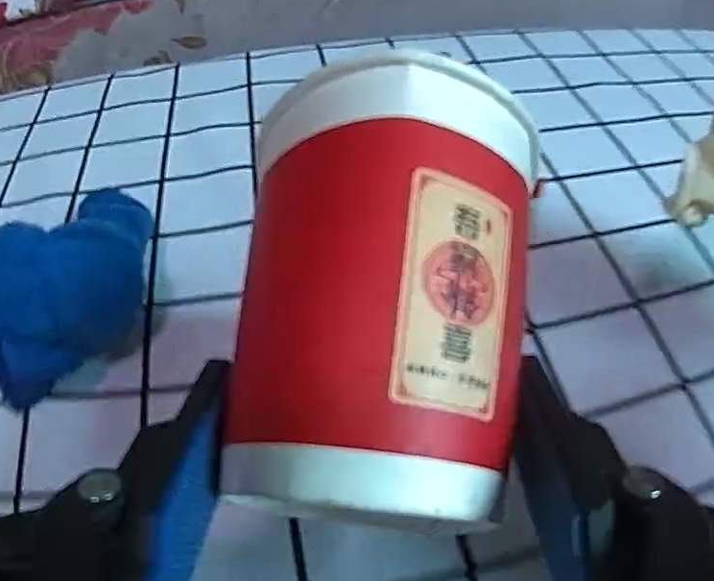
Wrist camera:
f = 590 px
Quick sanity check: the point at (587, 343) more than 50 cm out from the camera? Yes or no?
no
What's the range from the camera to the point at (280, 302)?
9.5 cm
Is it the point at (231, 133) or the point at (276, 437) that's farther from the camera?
the point at (231, 133)
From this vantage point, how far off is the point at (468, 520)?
8.6 cm
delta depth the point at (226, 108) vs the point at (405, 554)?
15.0 cm
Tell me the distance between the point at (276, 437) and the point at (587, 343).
14.4 cm
